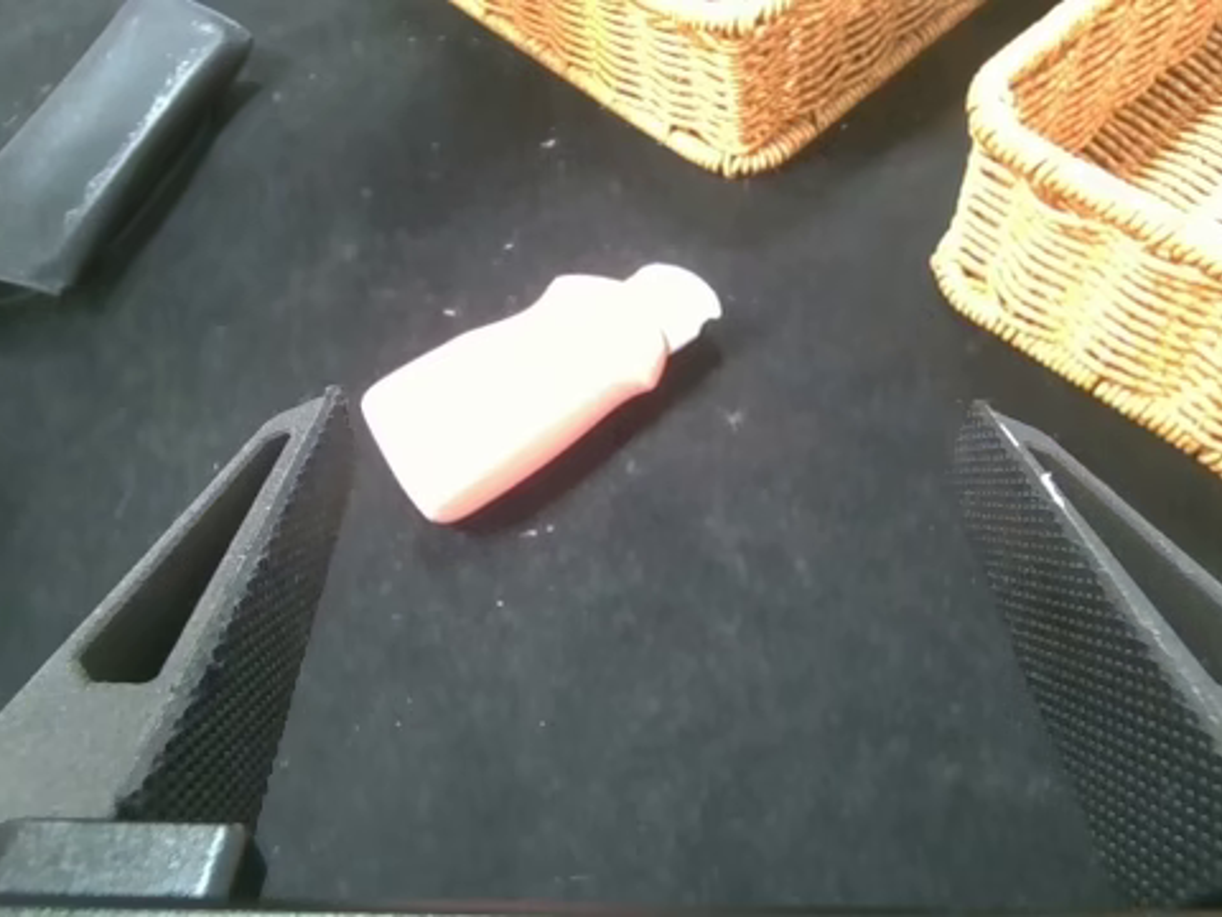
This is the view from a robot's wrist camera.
<question>Before the grasp: does the pink bottle fit within a 6.3 cm grip aperture? Write 1 for yes and 0 for no.</question>
<answer>1</answer>
<question>What would a ruler say the pink bottle is, lengthwise? Use centimeters.</question>
<answer>11.7 cm</answer>
<question>Camera-to-pink bottle range? Use centimeters.</question>
<answer>25.5 cm</answer>
